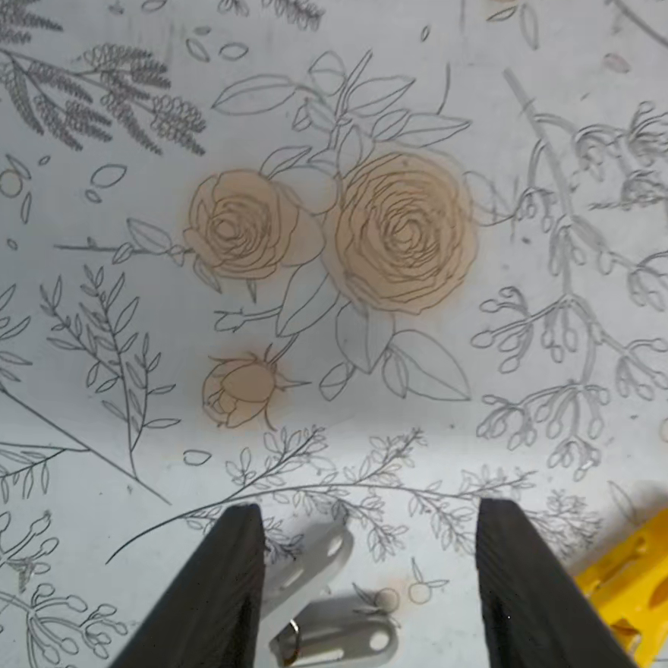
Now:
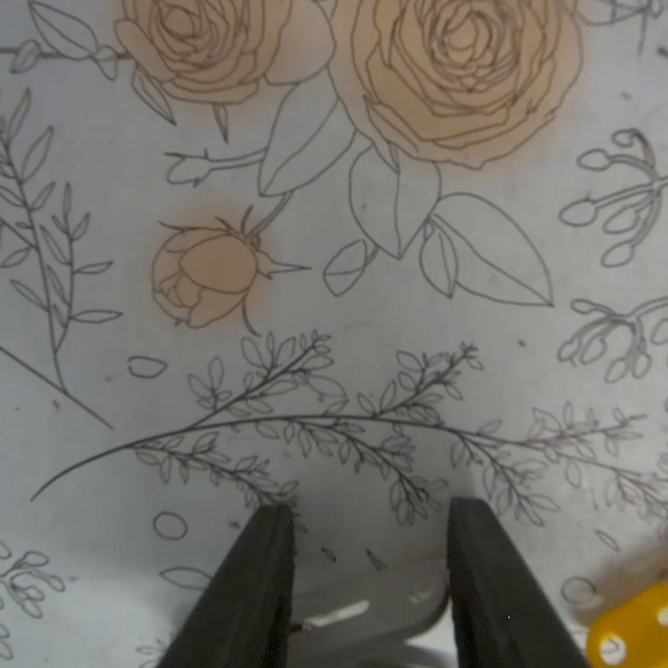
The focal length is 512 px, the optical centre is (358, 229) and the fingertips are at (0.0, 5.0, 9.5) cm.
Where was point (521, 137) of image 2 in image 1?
[444, 293]
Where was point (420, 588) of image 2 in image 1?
[391, 608]
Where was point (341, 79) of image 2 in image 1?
[329, 261]
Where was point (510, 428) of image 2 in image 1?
[448, 485]
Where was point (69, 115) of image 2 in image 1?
[150, 289]
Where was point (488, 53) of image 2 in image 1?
[420, 244]
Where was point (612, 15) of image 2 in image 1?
[493, 220]
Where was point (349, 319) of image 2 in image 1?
[337, 416]
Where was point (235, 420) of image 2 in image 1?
[259, 492]
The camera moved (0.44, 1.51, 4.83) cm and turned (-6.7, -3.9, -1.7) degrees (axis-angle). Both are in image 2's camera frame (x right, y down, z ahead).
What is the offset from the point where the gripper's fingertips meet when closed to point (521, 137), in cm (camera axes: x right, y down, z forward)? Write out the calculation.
In image 1: (444, 293)
Lens distortion: small, but non-square pixels can throw off triangulation
Depth by eye ≈ 8.3 cm
Right of the camera = (x - centre x) * depth / focal length = (521 - 358) * 8.3 / 512 = 2.6 cm
Down from the camera = (y - centre y) * depth / focal length = (137 - 229) * 8.3 / 512 = -1.5 cm
From the fingertips = (right, down, depth) - fingertips = (2.6, -1.5, 8.3) - (0.0, 5.0, 9.5) = (2.6, -6.5, -1.2) cm
Would closing now pinch that exact spot? no
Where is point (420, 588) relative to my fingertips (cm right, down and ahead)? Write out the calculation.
In image 1: (391, 608)
Lens distortion: small, but non-square pixels can throw off triangulation
Depth by eye ≈ 9.3 cm
Right of the camera ≈ 1.1 cm
Down from the camera ≈ 6.1 cm
From the fingertips = (right, down, depth) - fingertips = (1.1, 6.1, 9.3) - (0.0, 5.0, 9.5) = (1.1, 1.1, -0.2) cm
Would closing now pinch that exact spot? yes
